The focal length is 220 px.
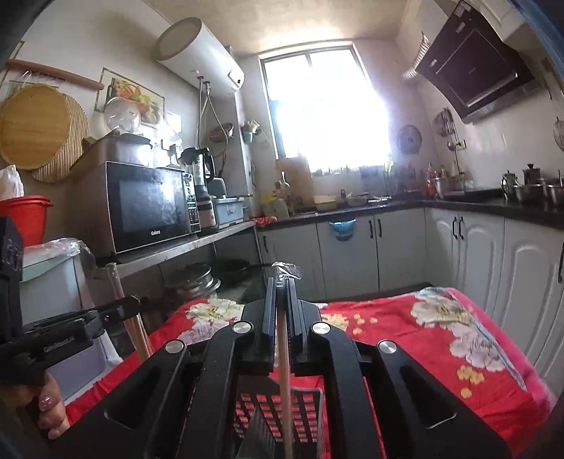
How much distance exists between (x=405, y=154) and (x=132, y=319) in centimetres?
223.7

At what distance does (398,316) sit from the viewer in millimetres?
385

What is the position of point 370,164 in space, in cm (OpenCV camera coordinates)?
(86.5, -65.5, 188.5)

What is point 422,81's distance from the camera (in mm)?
1431

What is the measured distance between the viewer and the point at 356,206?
161.5cm

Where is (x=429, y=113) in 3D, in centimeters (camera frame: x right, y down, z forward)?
(152.0, -120.0, 156.0)

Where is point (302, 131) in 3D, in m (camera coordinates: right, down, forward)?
(0.231, -1.020, 2.034)

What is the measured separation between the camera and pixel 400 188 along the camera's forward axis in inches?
67.72

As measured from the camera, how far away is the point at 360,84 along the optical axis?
1.817m

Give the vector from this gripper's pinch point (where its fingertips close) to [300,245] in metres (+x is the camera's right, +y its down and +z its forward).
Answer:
(0.144, 0.055, 1.396)

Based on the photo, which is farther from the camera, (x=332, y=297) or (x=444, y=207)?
(x=332, y=297)

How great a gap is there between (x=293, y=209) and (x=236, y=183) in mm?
559

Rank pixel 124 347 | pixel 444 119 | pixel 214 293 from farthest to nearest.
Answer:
1. pixel 444 119
2. pixel 214 293
3. pixel 124 347

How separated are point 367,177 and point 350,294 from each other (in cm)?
109.3

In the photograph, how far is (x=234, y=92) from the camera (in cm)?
165.1

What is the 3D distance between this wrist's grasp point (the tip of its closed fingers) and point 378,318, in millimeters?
369

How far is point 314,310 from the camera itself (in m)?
0.093

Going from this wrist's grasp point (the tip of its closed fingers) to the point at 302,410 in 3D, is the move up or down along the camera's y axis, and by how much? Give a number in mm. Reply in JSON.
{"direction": "down", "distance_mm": 127}

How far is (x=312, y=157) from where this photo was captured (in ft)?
6.674

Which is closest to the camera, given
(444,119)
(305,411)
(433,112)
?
(305,411)

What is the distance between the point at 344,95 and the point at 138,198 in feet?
7.136

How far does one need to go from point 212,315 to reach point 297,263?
106.6cm

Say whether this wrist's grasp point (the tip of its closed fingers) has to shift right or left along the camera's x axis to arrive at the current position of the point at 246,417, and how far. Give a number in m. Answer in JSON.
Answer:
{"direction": "left", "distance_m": 0.036}

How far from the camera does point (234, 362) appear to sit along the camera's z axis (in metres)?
0.062

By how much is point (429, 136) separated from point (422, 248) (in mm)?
1206

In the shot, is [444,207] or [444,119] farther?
[444,119]

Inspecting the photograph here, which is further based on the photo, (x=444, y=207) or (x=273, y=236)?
(x=273, y=236)
